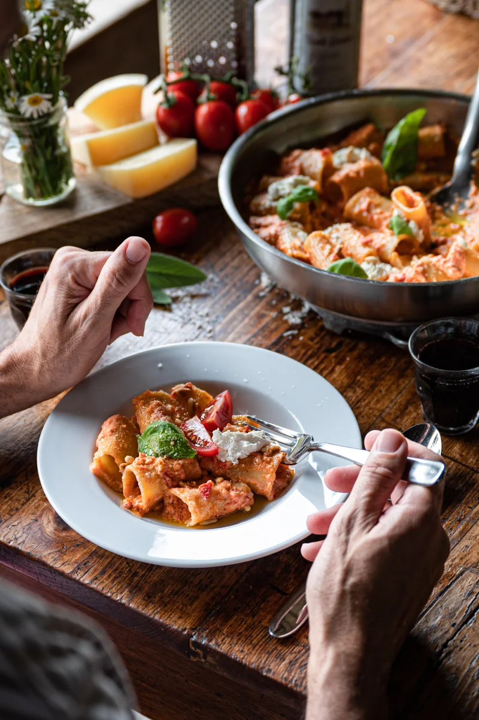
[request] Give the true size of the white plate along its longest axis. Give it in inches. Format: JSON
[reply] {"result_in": 10.0}
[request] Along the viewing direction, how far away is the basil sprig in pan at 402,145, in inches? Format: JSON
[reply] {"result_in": 45.2}
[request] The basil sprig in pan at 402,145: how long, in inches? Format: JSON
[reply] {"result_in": 3.1}
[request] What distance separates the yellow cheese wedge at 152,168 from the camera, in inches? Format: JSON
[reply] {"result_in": 45.9}
